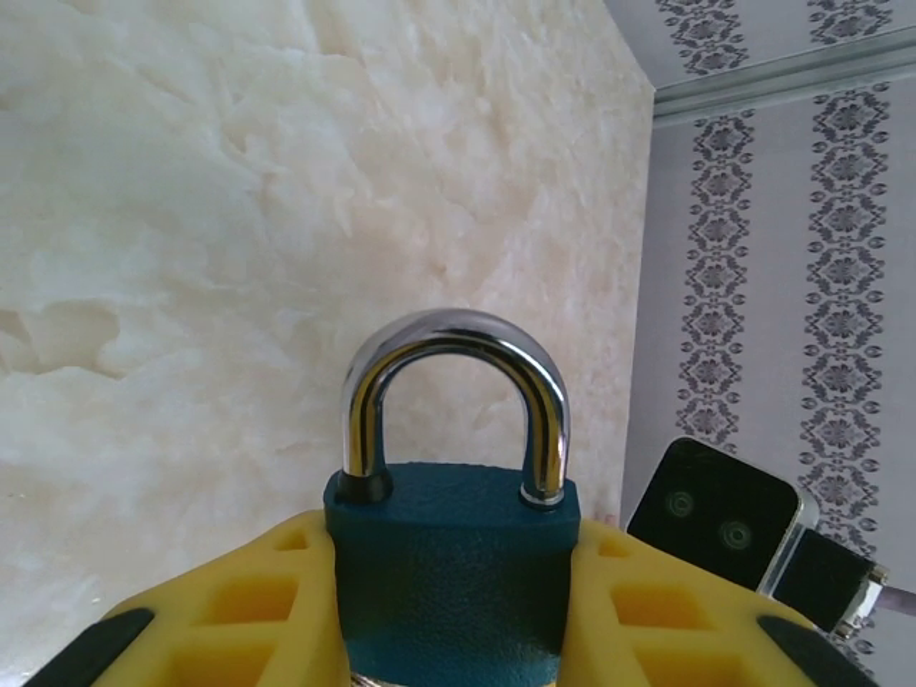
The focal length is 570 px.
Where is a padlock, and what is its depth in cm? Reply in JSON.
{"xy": [452, 551], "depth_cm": 7.2}
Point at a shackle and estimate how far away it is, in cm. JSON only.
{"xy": [484, 337], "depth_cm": 7.1}
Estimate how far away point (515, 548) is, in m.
0.079
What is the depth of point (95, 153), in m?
0.201
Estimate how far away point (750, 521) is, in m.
0.163
